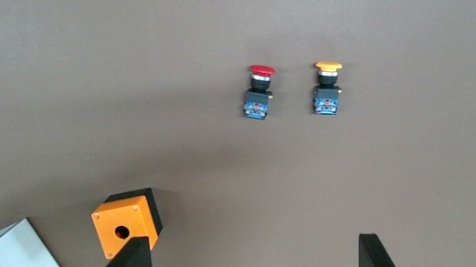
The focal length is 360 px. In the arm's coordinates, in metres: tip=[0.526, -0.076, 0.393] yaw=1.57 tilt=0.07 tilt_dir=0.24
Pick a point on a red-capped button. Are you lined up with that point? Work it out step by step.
Red-capped button: at (262, 70)
Going straight down, the gripper lands at: (263, 106)
Error right in the picture ~ -0.001 m
Error up in the picture ~ 0.053 m
Picture right, in the arm's axes = (cos(yaw), sin(yaw)) = (cos(1.57), sin(1.57)) = (0.001, 1.000)
Picture up, in the arm's axes = (-sin(yaw), cos(yaw)) = (-1.000, 0.001)
Move = error right * picture right + error up * picture up = -0.001 * (0.001, 1.000) + 0.053 * (-1.000, 0.001) = (-0.053, -0.001) m
New position = tip + move = (0.526, -0.076) + (-0.053, -0.001) = (0.473, -0.077) m
Distance to move = sqrt((-0.053)**2 + (-0.001)**2) = 0.053 m
Lined up (within 0.02 m)? 0.053 >= 0.02, so no
